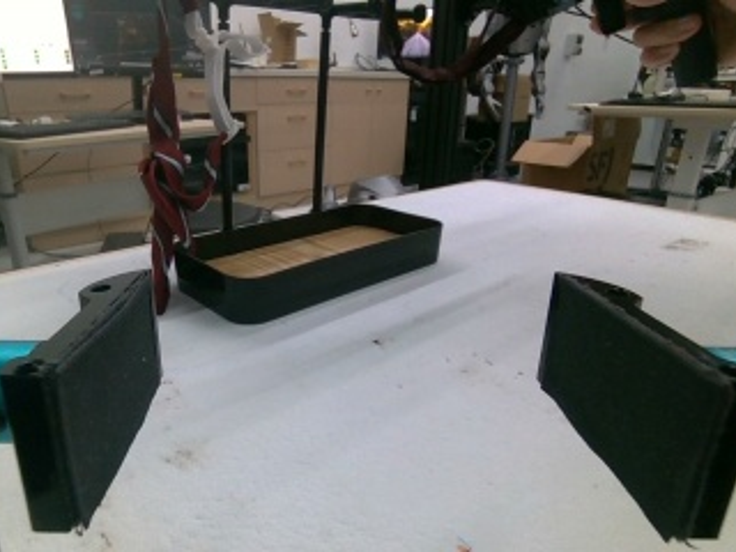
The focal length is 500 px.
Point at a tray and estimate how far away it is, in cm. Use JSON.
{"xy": [238, 281], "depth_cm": 29.0}
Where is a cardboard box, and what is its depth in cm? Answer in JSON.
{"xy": [583, 162], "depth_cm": 209.5}
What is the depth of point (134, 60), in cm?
178.5
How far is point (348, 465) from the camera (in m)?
0.19
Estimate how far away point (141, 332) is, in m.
0.09
